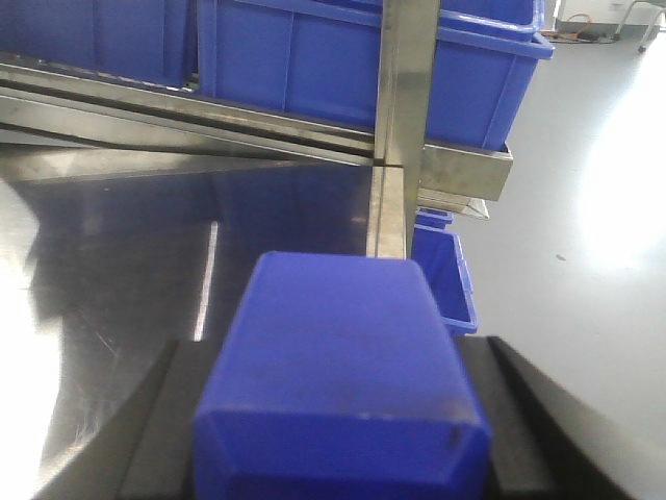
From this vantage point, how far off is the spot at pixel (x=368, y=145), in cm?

Roughly 70.5 cm

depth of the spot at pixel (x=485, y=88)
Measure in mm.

Roughly 691 mm

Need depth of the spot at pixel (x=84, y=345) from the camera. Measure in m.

Roughly 0.392 m

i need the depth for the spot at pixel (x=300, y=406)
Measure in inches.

Roughly 2.7 in

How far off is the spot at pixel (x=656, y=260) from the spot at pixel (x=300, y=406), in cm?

Roughly 204.2 cm

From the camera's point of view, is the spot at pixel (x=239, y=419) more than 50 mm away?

Yes

